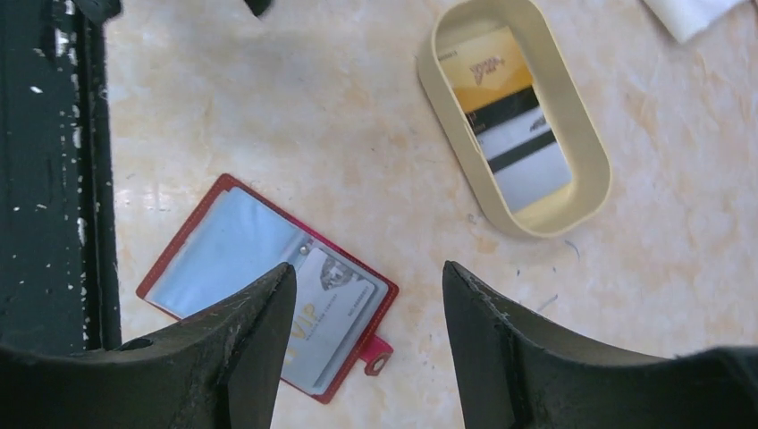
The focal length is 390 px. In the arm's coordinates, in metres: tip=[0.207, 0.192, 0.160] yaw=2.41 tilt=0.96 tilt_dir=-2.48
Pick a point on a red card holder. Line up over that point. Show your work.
Red card holder: at (372, 350)
Going straight down, the gripper lands at: (327, 257)
Offset right in the picture ~ 0.036 m
Offset up in the picture ~ -0.071 m
Picture right, in the arm's axes = (cos(yaw), sin(yaw)) = (cos(2.41), sin(2.41)) = (-0.744, 0.668)
Picture up, in the arm's axes = (-sin(yaw), cos(yaw)) = (-0.668, -0.744)
Move = offset right * picture right + offset up * picture up = 0.036 * (-0.744, 0.668) + (-0.071) * (-0.668, -0.744) = (0.021, 0.077) m
New position = tip + move = (0.207, 0.192) + (0.021, 0.077) = (0.228, 0.269) m
Distance to move = sqrt(0.021**2 + 0.077**2) = 0.080 m
Lined up before the move (within 0.02 m)? 0.080 >= 0.02, so no
